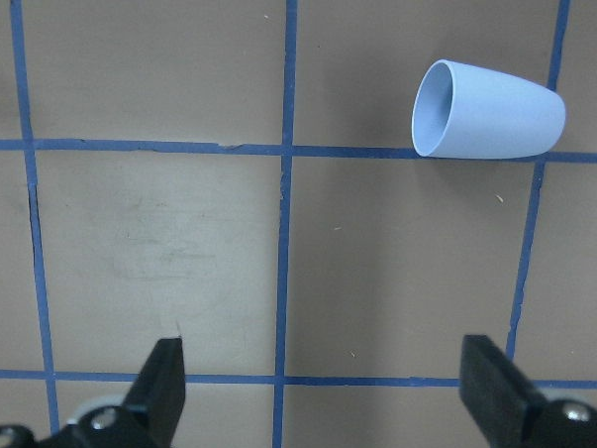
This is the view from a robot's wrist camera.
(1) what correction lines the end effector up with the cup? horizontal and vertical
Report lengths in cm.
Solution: In the wrist camera view, aligning the jaws with the cup takes a move of 12.4 centimetres right and 8.9 centimetres up.
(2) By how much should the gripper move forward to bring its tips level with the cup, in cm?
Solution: Only counting the approach direction, the cup is forward of the fingertip plane by 21.4 centimetres.
